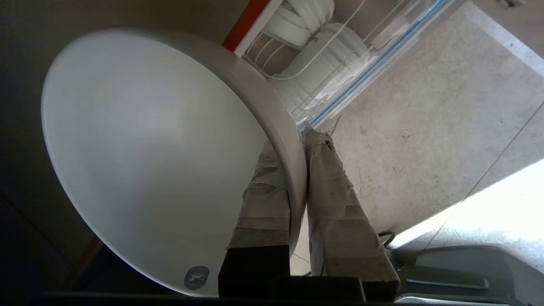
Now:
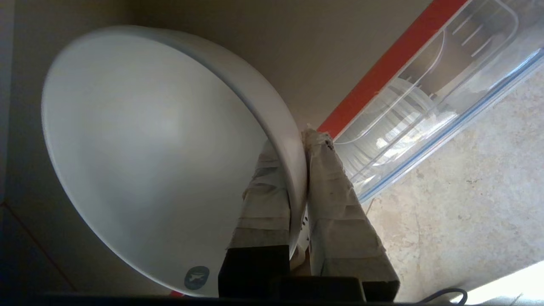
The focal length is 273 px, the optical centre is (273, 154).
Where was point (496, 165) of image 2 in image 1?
[425, 122]
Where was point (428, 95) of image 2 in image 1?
[361, 38]
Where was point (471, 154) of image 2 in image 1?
[406, 112]
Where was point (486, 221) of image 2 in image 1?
[414, 171]
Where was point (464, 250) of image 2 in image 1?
[396, 198]
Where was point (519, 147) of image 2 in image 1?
[443, 106]
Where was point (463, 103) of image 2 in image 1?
[385, 46]
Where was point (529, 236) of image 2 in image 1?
[446, 183]
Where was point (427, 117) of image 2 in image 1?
[358, 57]
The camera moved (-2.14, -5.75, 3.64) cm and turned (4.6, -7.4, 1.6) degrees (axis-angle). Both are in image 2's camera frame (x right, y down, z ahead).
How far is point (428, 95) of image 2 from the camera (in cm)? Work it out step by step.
Same point in image 1: (361, 38)
Lens distortion: small
Without the rotation = (361, 38) rotated by (-4.6, 7.4, -1.6) degrees = (395, 55)
Shift in y = 55 - 95 = -40 px
Pixels from centre = 55 - 154 = -99 px
Depth = (focal length · move down - pixels from centre · move ahead) / shift = (273 · (-5.75) - (-99) · 3.64) / (-40) = (-1569.75 - (-360.36)) / (-40) = -1209.39 / (-40) = 30.2 cm
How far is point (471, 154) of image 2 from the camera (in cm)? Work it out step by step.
Same point in image 1: (406, 112)
Lens distortion: small
Without the rotation = (406, 112) rotated by (-4.6, 7.4, -1.6) degrees = (450, 127)
Shift in y = 127 - 154 = -27 px
Pixels from centre = 127 - 154 = -27 px
Depth = (focal length · move down - pixels from centre · move ahead) / shift = (273 · (-5.75) - (-27) · 3.64) / (-27) = (-1569.75 - (-98.28)) / (-27) = -1471.47 / (-27) = 54.5 cm
